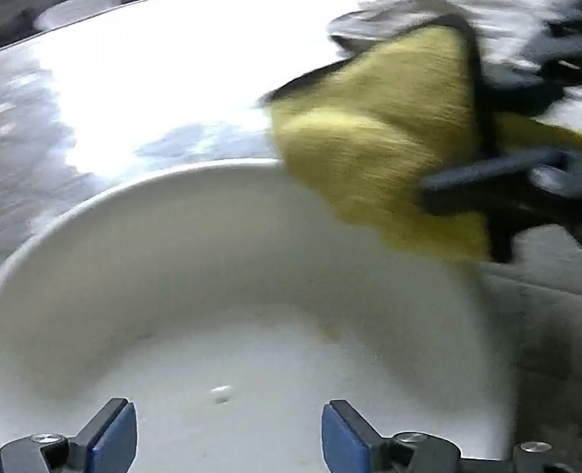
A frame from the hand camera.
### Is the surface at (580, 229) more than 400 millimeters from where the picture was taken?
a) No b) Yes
a

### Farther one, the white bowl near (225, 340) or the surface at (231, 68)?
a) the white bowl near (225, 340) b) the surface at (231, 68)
b

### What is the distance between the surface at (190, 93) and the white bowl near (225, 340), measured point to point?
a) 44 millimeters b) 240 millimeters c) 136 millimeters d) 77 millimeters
b

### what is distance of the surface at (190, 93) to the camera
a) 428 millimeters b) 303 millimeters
a

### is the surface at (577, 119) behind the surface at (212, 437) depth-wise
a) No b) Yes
b

